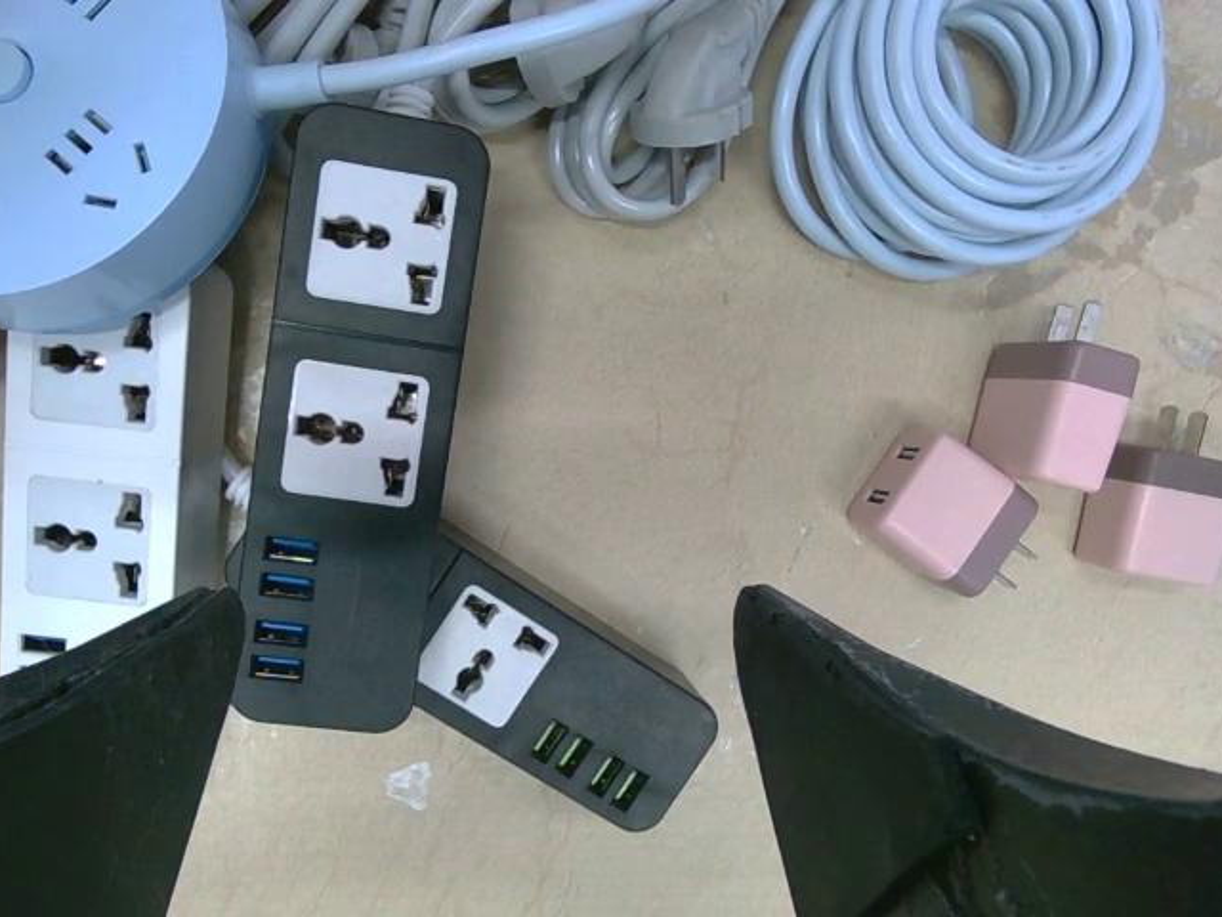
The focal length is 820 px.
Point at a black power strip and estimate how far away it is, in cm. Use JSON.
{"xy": [358, 409], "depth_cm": 20.8}
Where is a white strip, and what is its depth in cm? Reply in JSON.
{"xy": [96, 480], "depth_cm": 22.3}
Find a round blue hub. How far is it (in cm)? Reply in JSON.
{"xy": [2, 144], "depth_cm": 18.6}
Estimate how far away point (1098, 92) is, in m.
0.242
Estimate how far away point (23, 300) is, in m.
0.188
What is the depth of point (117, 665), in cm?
10.3
